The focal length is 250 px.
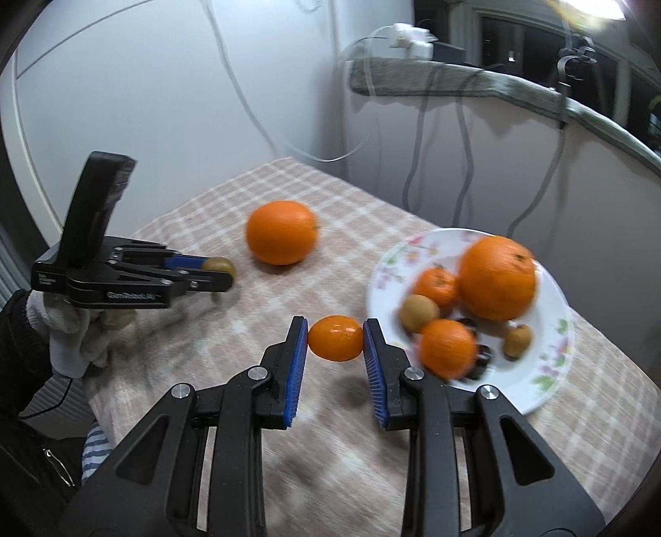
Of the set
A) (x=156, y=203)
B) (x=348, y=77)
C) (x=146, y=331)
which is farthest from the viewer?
(x=348, y=77)

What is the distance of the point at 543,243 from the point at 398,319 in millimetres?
339

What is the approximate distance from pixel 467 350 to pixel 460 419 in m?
0.078

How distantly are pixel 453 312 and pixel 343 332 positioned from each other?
0.405 ft

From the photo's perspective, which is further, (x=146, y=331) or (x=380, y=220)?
(x=380, y=220)

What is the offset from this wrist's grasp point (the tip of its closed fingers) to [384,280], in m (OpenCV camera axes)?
(0.040, -0.021, 0.065)

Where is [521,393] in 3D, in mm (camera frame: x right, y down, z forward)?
(125, 87, 116)

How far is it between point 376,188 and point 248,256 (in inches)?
15.73

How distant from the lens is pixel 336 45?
40.1 cm

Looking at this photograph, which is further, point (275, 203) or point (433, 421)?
point (275, 203)

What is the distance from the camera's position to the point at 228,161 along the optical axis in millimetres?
415

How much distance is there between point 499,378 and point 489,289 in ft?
0.221

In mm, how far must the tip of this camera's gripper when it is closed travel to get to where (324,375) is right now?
63

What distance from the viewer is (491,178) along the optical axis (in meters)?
0.345

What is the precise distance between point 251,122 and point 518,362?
51.5 cm

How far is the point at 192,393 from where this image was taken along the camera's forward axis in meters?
0.063

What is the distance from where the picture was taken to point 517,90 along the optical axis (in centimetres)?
22.0

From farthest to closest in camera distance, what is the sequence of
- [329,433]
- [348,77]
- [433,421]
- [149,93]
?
[348,77], [149,93], [329,433], [433,421]

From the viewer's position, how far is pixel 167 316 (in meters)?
0.213

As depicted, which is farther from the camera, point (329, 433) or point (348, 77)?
point (348, 77)

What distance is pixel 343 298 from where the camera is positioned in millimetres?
222

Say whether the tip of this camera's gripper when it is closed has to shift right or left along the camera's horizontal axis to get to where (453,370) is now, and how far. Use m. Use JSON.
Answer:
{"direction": "right", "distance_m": 0.071}

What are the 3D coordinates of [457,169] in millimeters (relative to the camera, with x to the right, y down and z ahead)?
(221, -161, 389)

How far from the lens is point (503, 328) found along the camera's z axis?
0.568 feet

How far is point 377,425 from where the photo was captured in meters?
0.141

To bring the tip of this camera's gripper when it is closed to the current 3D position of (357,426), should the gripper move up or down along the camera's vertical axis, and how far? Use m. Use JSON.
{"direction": "down", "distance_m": 0.073}

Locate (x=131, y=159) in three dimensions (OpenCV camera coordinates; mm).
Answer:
(-163, -82, 146)
